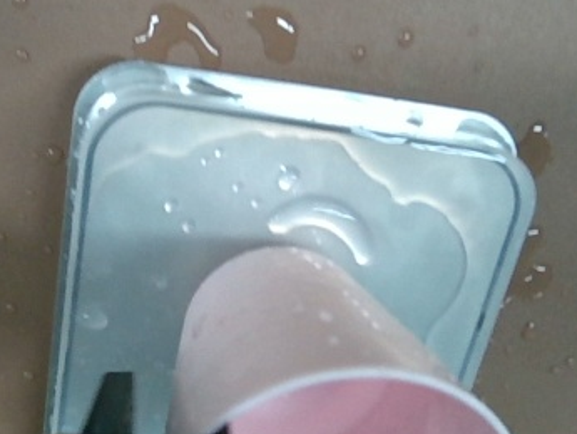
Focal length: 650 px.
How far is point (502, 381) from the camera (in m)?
0.269
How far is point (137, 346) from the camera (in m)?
0.208
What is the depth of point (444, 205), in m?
0.197
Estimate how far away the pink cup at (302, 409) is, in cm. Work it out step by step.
Real span ≈ 6.6 cm
Edges: (169, 421), (472, 395)
Span in the image = √((472 − 169)² + (421 − 395)²) = 304 px
Distance from the camera = focal length × real span ÷ span in the image = 650 × 6.6 ÷ 304 = 14.1 cm
